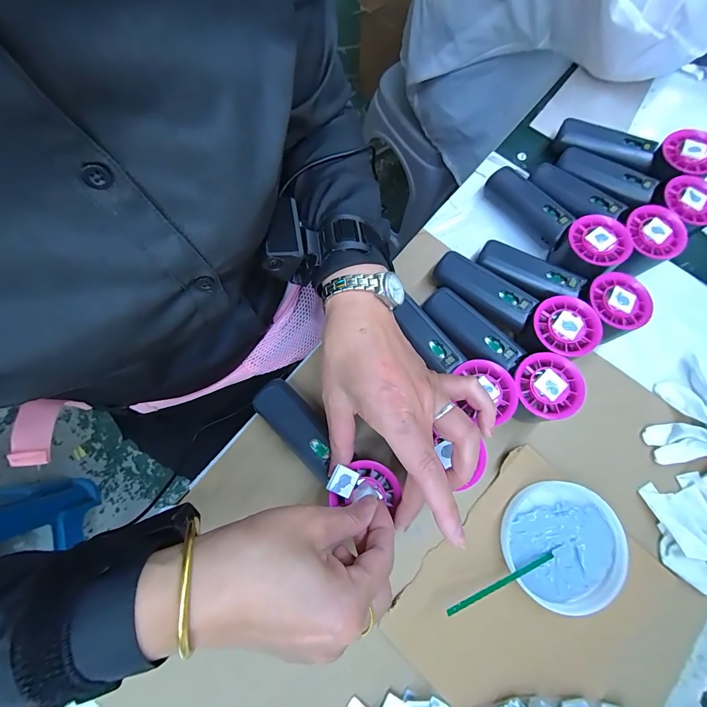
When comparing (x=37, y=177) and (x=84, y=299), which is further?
(x=84, y=299)

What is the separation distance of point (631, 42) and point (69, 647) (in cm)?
66.8

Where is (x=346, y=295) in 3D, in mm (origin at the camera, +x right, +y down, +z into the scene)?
(-6, -43, 264)

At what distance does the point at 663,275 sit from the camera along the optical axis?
400 mm

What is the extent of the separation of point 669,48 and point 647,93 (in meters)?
0.059

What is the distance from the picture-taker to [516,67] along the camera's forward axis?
0.537 m

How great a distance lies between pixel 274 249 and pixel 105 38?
0.497 feet

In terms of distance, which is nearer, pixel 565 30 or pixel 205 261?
pixel 205 261

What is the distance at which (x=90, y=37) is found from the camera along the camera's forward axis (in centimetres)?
12.5

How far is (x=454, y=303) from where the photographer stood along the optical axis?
34.4cm

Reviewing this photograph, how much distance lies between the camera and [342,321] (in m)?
0.258

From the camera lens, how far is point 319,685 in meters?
0.289

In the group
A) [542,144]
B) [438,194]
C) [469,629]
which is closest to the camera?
[469,629]

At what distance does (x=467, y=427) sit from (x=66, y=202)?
24.4cm

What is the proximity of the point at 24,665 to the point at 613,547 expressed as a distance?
396 millimetres

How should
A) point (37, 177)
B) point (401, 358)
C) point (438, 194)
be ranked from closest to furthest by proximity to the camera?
point (37, 177), point (401, 358), point (438, 194)

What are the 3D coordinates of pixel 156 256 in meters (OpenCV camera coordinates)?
(-0.104, -0.051, 0.188)

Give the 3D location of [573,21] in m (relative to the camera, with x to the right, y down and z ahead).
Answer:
(0.265, -0.401, 0.431)

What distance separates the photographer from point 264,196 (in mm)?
215

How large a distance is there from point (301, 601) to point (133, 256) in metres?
0.191

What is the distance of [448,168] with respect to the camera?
0.747m

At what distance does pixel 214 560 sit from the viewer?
0.572ft

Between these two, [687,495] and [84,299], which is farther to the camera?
[687,495]
